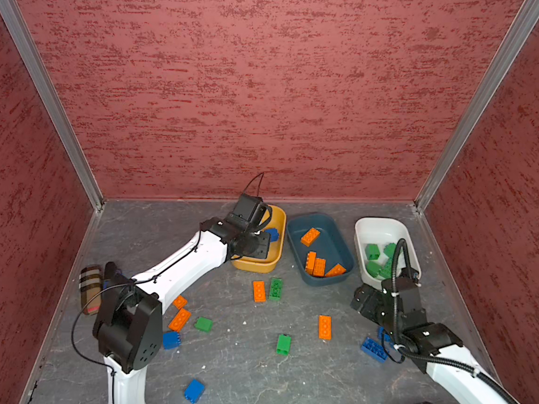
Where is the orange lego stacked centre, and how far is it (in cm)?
(310, 260), 104.7 cm
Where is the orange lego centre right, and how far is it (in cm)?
(338, 269), 104.3 cm
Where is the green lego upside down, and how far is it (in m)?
(276, 284), 1.003 m
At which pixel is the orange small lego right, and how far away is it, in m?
(319, 270), 1.041 m
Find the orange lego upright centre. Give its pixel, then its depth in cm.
(260, 293), 99.4 cm
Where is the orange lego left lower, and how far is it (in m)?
(178, 322), 0.936 m
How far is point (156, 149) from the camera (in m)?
1.095
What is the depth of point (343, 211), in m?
1.217
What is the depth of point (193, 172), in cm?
117.2
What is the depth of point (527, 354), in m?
0.809
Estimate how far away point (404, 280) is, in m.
0.667
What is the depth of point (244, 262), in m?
0.998
